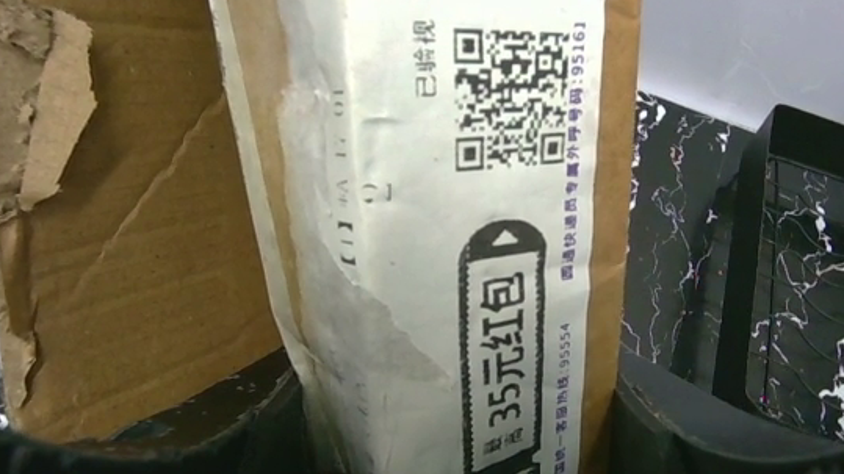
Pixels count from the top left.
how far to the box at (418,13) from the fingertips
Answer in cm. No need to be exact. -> 10
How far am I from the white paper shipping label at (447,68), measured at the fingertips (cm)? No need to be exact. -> 9
